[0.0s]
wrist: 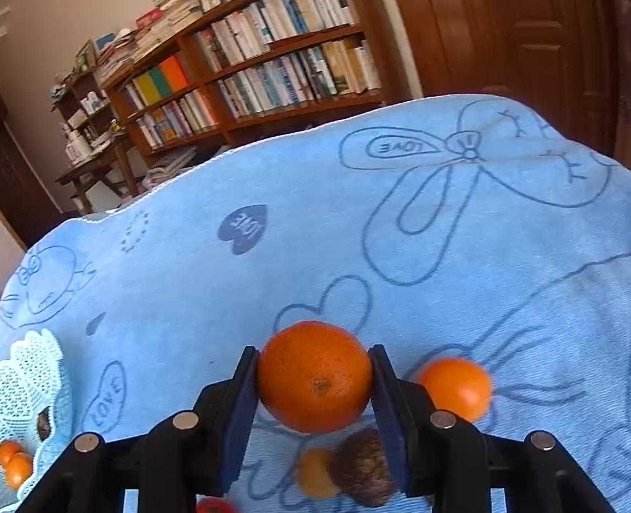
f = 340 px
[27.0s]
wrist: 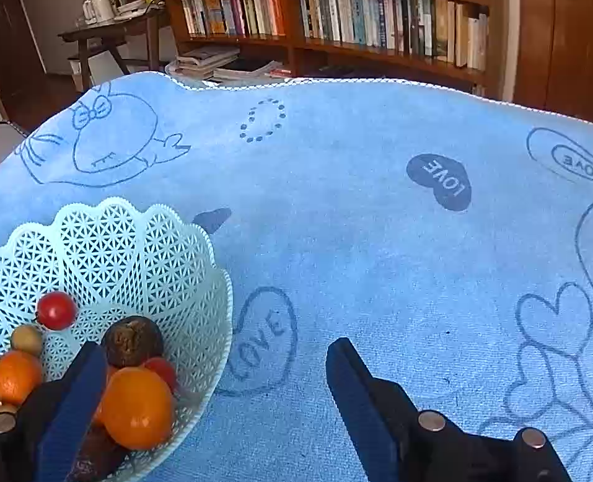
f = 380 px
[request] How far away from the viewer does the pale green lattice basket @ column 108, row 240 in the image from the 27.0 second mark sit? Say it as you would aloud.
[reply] twenty-six centimetres
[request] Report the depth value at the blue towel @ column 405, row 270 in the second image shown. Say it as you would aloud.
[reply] twenty-seven centimetres
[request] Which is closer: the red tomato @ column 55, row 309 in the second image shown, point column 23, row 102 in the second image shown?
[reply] the red tomato @ column 55, row 309 in the second image shown
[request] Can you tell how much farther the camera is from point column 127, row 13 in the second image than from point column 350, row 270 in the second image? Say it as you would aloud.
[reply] one hundred forty-nine centimetres
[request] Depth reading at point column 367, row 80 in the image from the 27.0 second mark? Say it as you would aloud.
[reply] forty-four centimetres
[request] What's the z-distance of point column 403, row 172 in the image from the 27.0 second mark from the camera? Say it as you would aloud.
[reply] thirty-five centimetres
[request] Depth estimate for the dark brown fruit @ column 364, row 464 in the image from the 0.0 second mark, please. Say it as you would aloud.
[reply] fourteen centimetres
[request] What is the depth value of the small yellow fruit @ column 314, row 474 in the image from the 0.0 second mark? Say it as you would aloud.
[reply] fifteen centimetres
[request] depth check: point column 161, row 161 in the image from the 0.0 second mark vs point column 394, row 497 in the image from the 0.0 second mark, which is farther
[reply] point column 161, row 161 in the image from the 0.0 second mark
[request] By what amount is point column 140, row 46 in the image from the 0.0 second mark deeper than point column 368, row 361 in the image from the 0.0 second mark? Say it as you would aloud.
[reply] one hundred twenty centimetres
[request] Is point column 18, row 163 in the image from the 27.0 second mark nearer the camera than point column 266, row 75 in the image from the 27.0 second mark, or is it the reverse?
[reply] point column 18, row 163 in the image from the 27.0 second mark
